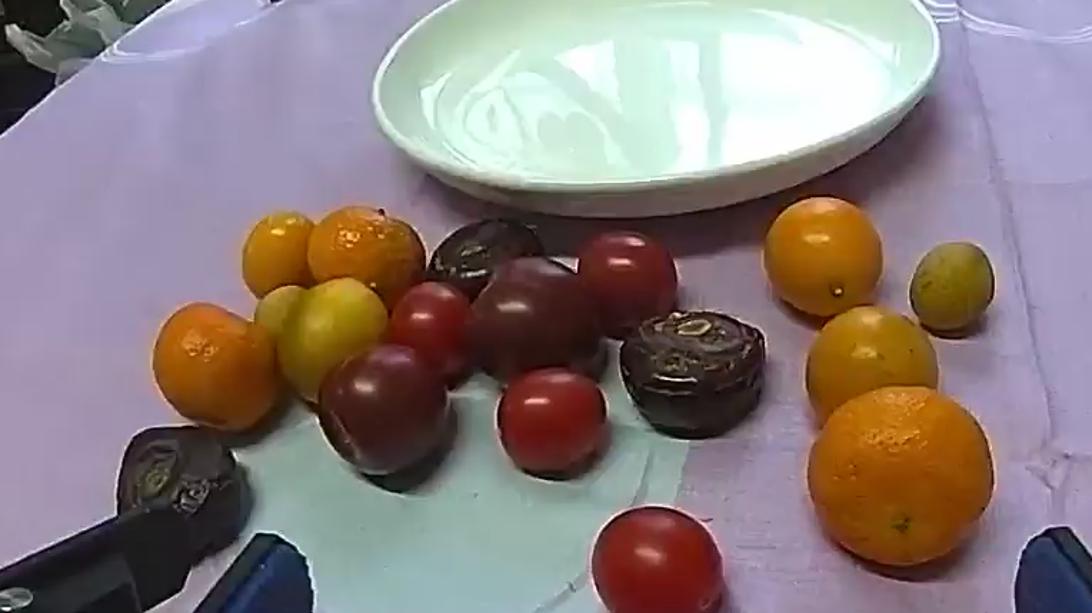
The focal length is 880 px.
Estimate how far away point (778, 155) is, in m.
0.30
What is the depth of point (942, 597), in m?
0.20
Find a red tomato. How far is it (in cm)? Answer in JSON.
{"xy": [658, 566], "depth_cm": 19.2}
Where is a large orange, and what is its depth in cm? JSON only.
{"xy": [904, 469], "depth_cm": 19.0}
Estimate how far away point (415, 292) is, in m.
0.28
